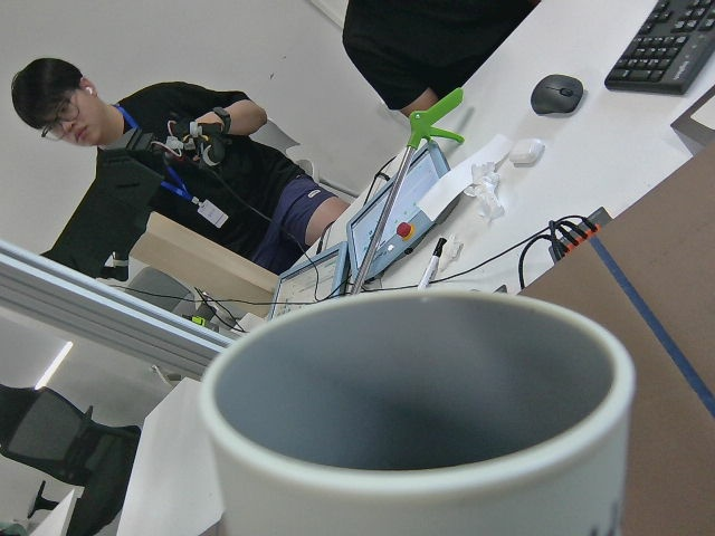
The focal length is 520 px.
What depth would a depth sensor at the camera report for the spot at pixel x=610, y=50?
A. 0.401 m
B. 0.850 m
B.
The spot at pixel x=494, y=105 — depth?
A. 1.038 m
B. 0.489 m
A.
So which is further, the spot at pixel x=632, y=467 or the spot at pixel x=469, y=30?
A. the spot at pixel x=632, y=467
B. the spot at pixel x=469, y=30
B.
